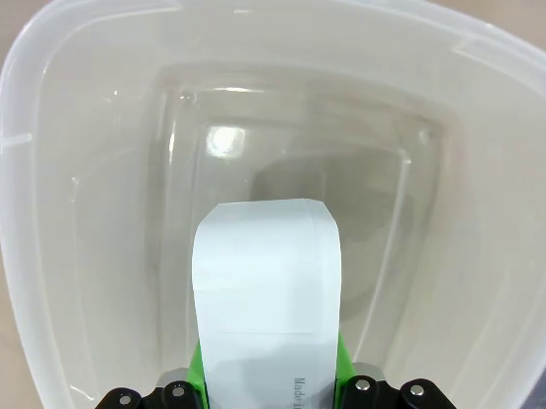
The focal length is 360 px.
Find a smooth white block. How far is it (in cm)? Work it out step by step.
Location: (266, 256)
Edge pixels: (199, 331), (337, 331)
Span in the image = 337 − 199 = 138 px
Real span ≈ 4.2 cm
Depth = focal length × real span / span in the image = 360 × 4.2 / 138 = 11.0 cm
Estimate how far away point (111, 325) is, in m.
0.254
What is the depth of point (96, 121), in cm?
19.6
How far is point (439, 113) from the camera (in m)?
0.165
